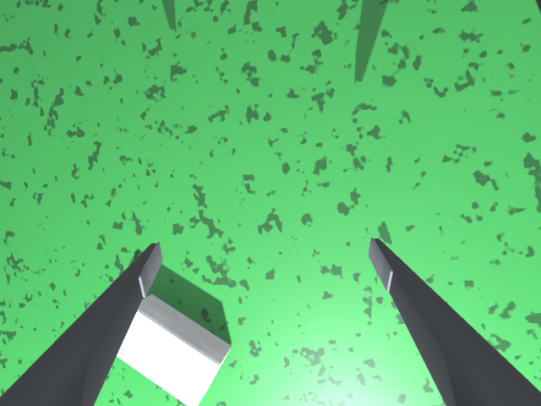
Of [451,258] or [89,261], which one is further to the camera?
[89,261]

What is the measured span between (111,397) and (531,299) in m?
0.324

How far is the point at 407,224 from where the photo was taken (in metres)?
0.214

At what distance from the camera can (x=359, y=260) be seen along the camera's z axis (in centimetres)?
22.2

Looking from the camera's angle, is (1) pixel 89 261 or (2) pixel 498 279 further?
(1) pixel 89 261

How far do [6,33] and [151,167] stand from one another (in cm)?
17.6

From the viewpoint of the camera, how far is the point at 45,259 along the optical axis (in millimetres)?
273

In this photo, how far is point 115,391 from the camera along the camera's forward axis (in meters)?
0.265

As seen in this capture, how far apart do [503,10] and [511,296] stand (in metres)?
0.181

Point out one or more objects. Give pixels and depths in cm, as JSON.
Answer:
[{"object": "block", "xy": [172, 350], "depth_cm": 22.3}]

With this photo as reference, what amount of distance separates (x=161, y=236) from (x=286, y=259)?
10.1cm

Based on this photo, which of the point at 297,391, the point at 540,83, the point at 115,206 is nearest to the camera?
the point at 540,83

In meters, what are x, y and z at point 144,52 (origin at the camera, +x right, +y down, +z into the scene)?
(-0.098, -0.116, 0.246)

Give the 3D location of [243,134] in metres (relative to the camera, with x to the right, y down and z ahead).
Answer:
(-0.020, -0.050, 0.234)

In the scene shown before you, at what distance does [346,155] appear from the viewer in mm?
220

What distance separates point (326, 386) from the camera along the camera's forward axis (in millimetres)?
231

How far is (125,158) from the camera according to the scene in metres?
0.253

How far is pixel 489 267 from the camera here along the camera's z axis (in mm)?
206
